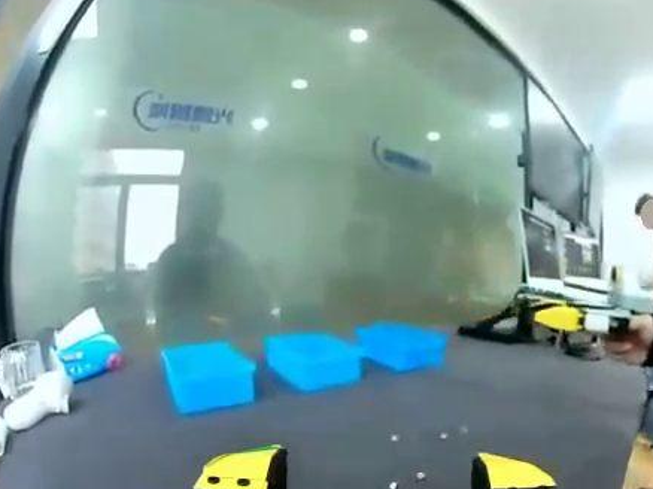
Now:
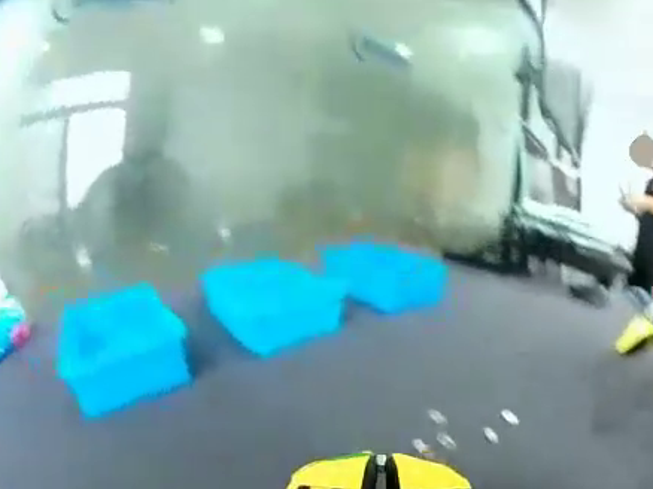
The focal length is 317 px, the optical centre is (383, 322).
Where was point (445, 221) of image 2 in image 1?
[466, 301]
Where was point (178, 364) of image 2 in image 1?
[248, 388]
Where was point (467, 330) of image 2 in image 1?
[458, 383]
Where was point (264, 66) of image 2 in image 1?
[307, 176]
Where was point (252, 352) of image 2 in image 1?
[300, 390]
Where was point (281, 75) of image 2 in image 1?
[320, 183]
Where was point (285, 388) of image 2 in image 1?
[319, 409]
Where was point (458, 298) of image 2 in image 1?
[460, 363]
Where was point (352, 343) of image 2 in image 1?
[369, 389]
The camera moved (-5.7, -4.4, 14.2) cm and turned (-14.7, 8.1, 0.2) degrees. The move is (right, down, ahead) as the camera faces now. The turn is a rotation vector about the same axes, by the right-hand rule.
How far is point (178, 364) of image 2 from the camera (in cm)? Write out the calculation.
In image 1: (248, 388)
Lens distortion: too large to triangulate
Depth by eye ≈ 22.7 cm
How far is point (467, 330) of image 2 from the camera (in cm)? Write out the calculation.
In image 1: (458, 383)
Lens distortion: small
With the camera's turn undone = (458, 383) rotated by (14.7, -8.1, -0.2) degrees = (411, 300)
Shift in x = 411 - 467 = -56 px
Pixels from centre = 411 - 383 = 28 px
Depth = (focal length × move right - pixels from centre × move ahead) / shift = (317 × (-5.7) - 28 × 14.2) / (-56) = (-1806.9 - 397.6) / (-56) = -2204.5 / (-56) = 39.4 cm
